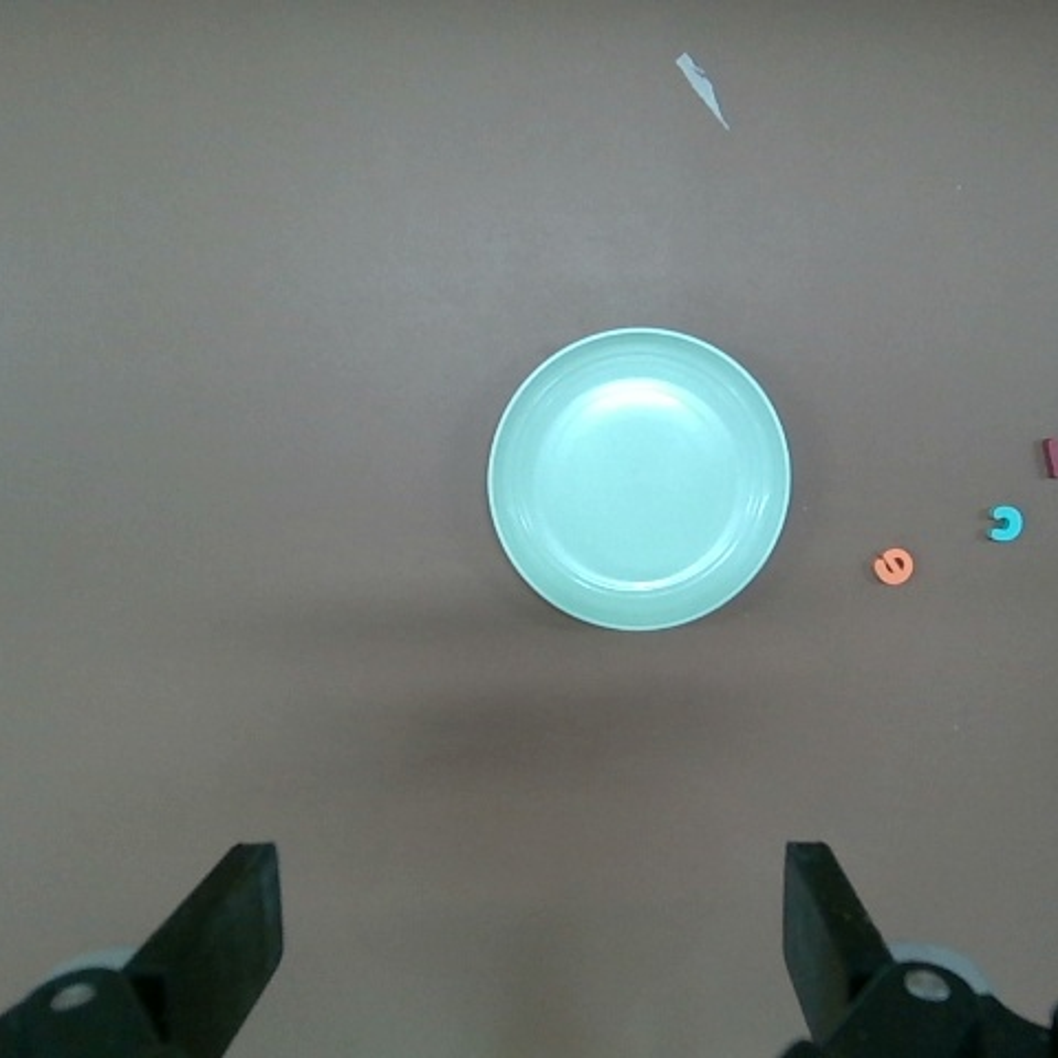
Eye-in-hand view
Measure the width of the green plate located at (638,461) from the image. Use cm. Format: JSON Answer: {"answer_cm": 19.6}
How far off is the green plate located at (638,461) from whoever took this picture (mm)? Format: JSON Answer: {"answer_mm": 573}
